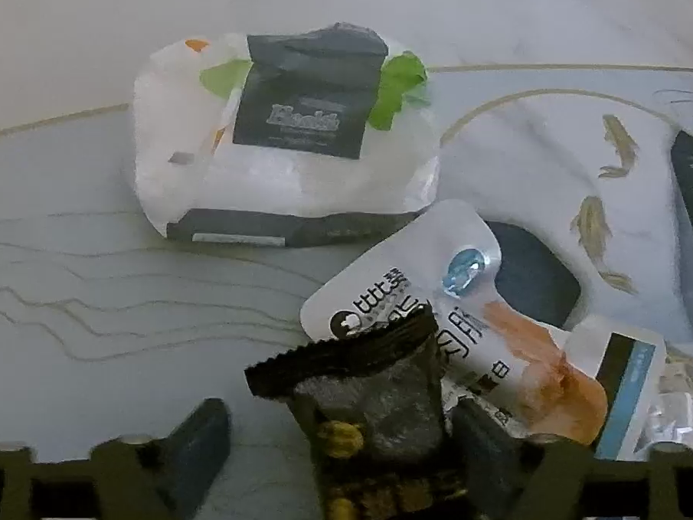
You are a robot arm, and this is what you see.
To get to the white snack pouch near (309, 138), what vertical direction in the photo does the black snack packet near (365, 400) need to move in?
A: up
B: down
A

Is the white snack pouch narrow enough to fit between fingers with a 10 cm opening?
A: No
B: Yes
B

